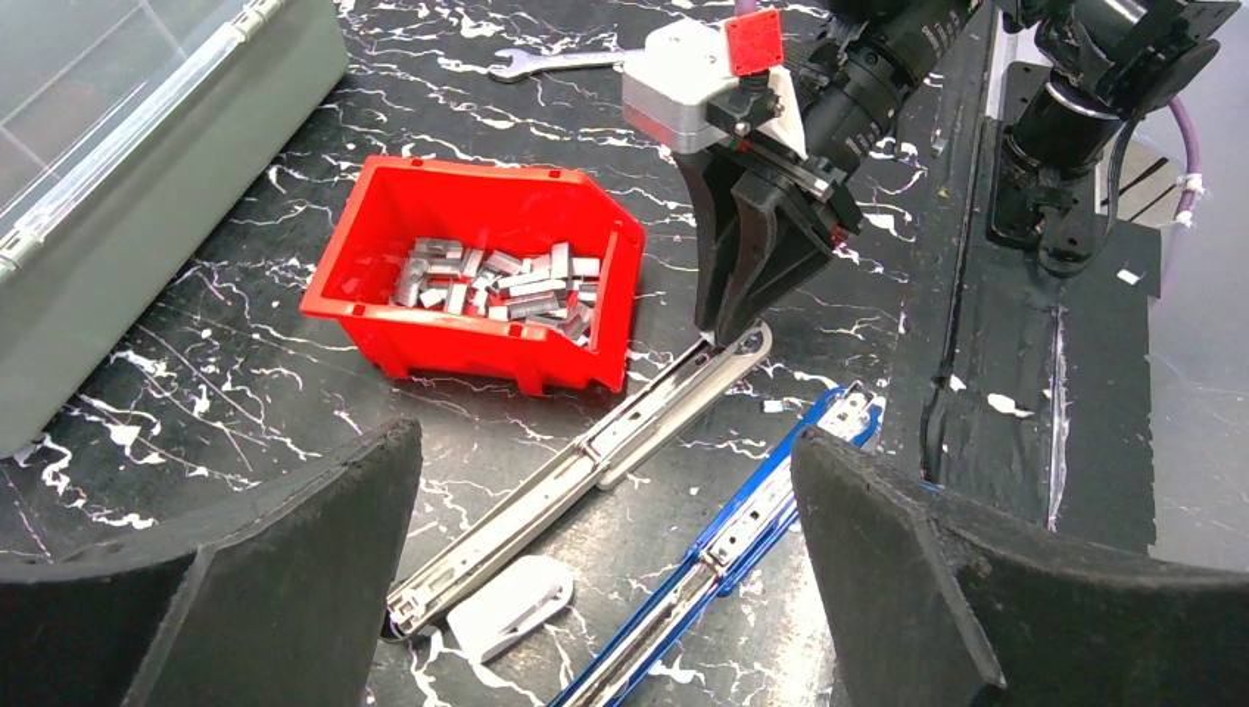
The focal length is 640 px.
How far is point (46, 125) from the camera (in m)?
0.340
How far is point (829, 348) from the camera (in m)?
0.418
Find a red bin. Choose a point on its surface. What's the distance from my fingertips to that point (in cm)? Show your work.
Where the fingertips would meet: pixel (602, 435), depth ~ 14.9 cm
Red bin: pixel (508, 209), depth ~ 41.9 cm
Forward = object depth - fingertip depth = 41.9 - 14.9 = 27.0 cm
Right of the fingertips ~ -6.6 cm
Down from the fingertips ~ -11.6 cm
Distance = sqrt(forward**2 + right**2 + down**2) = sqrt(27.0**2 + (-6.6)**2 + (-11.6)**2) = 30.1 cm
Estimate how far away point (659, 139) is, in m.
0.255
